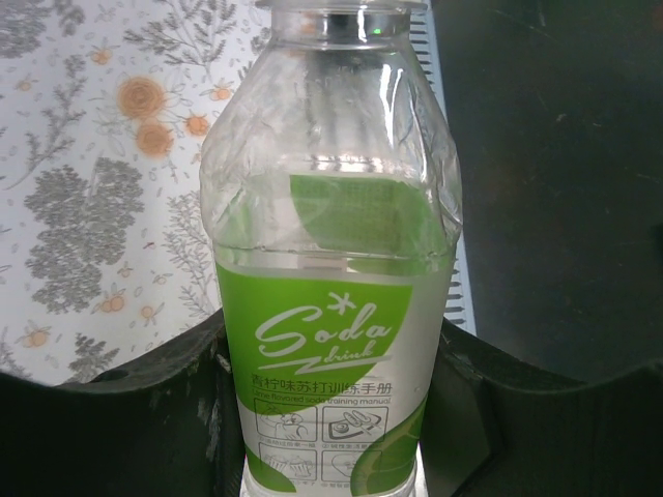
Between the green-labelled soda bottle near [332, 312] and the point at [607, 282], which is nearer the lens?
the green-labelled soda bottle near [332, 312]
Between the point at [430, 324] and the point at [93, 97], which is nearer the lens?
the point at [430, 324]
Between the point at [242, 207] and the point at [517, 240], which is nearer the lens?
the point at [242, 207]
